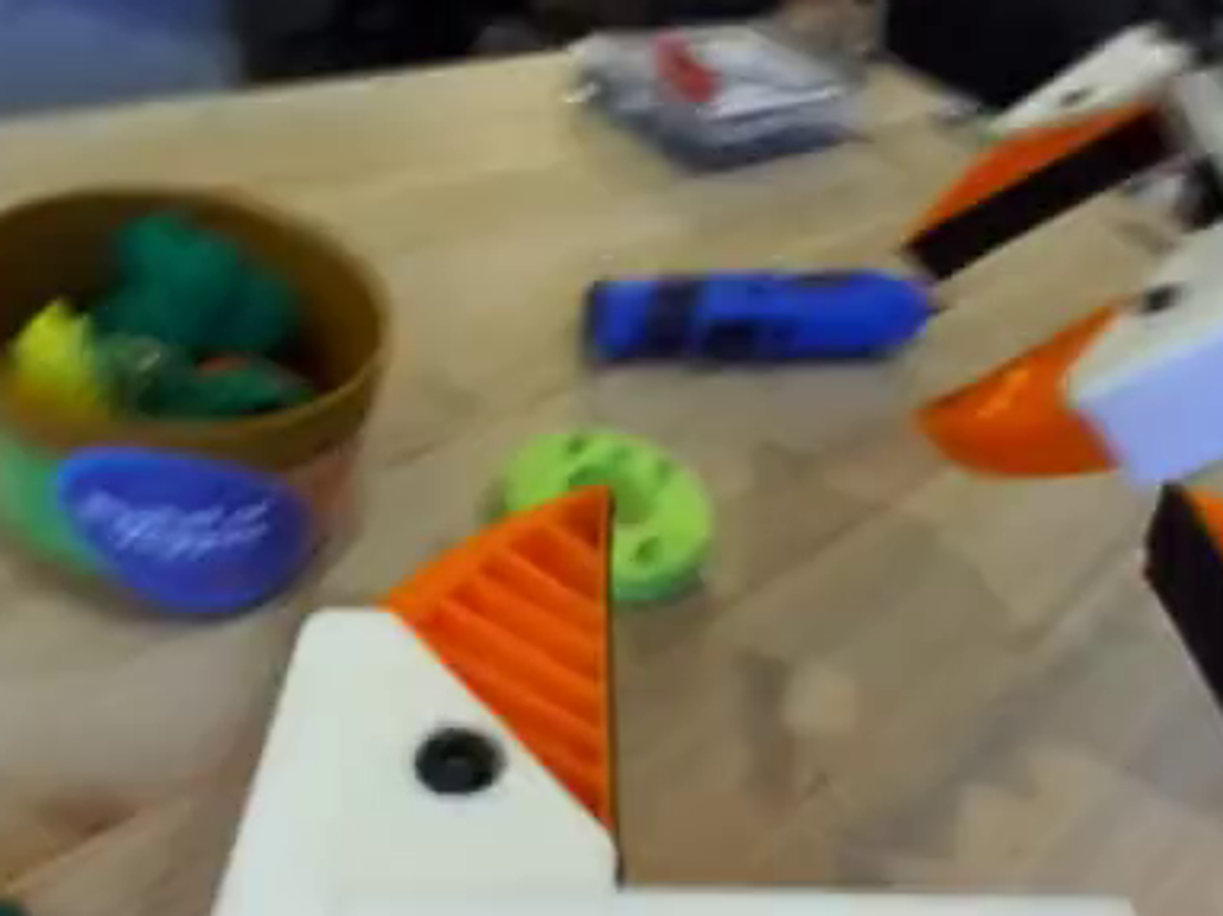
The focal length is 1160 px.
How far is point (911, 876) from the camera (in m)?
0.400
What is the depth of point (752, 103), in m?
0.801
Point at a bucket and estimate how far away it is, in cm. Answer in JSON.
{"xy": [177, 509], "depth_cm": 35.1}
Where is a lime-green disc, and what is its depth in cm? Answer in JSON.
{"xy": [579, 458], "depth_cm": 49.2}
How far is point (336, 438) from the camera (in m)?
0.373
